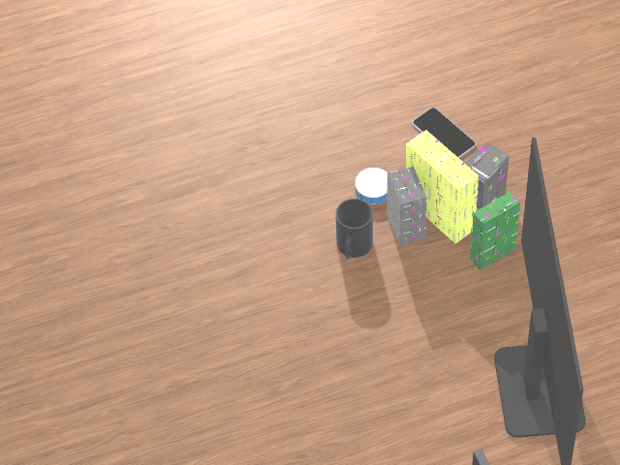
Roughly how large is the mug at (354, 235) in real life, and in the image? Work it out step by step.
Physical span ≈ 13.1 cm
Edges: (354, 199), (354, 257)
Span in pixels = 257 − 199 = 58 px
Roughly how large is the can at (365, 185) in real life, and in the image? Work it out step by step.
Physical span ≈ 7.0 cm
Edges: (354, 185), (385, 186)
Span in pixels = √((385 − 354)² + (186 − 185)²) = 31 px
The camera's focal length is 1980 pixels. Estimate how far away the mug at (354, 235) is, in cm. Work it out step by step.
Depth = focal length × physical span / span in pixels = 1980 × 13.1 / 58 = 447.2 cm
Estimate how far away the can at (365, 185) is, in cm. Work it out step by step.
Depth = focal length × physical span / span in pixels = 1980 × 7.0 / 31 = 447.1 cm
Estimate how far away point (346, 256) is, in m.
4.363
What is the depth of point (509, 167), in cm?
456.1
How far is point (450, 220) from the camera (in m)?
4.390
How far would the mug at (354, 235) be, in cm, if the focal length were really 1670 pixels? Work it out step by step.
Depth = focal length × physical span / span in pixels = 1670 × 13.1 / 58 = 377.2 cm
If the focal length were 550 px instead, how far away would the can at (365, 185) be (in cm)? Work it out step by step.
Depth = focal length × physical span / span in pixels = 550 × 7.0 / 31 = 124.2 cm
